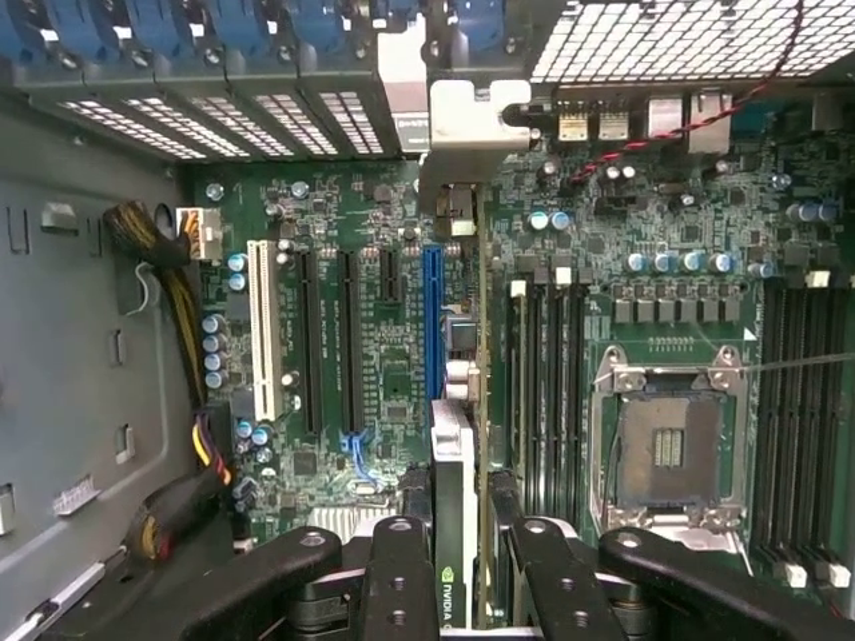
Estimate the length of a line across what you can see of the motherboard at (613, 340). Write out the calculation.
True size ≈ 31.2 cm
Endpoints: (207, 333), (844, 344)
Size in the image = sqrt((844 - 207)^2 + (344 - 333)^2) = 637 px
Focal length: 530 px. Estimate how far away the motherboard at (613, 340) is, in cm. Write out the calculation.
Depth = focal length * true size / size in the image = 530 * 31.2 / 637 = 26.0 cm
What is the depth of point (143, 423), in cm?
22.3
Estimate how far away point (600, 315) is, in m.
0.257
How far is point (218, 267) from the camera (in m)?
0.260
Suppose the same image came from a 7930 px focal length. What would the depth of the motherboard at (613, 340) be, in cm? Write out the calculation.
Depth = focal length * true size / size in the image = 7930 * 31.2 / 637 = 388.4 cm
